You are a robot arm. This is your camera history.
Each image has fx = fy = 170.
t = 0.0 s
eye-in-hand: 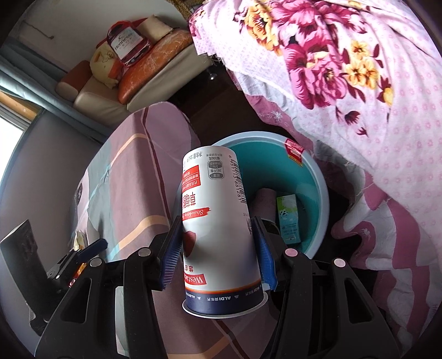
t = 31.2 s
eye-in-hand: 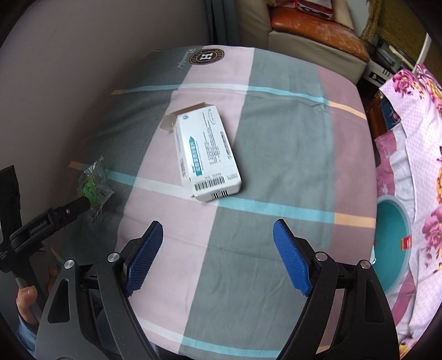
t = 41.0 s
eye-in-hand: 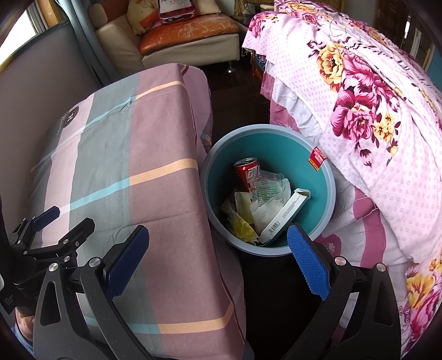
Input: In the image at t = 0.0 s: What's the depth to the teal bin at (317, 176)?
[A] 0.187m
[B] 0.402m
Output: A
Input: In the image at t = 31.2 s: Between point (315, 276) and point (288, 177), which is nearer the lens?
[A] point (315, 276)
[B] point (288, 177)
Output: A
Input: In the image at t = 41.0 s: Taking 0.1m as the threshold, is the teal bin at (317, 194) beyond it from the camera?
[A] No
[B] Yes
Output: B
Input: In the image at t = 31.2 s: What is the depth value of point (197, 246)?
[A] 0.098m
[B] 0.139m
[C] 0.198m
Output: C
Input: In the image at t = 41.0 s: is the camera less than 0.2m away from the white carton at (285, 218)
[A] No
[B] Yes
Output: A
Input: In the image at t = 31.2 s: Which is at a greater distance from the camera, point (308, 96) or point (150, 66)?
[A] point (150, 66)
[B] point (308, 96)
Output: A
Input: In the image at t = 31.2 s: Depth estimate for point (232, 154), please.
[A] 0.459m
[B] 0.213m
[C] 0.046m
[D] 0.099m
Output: B
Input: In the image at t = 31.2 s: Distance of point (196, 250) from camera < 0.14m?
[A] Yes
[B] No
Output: B
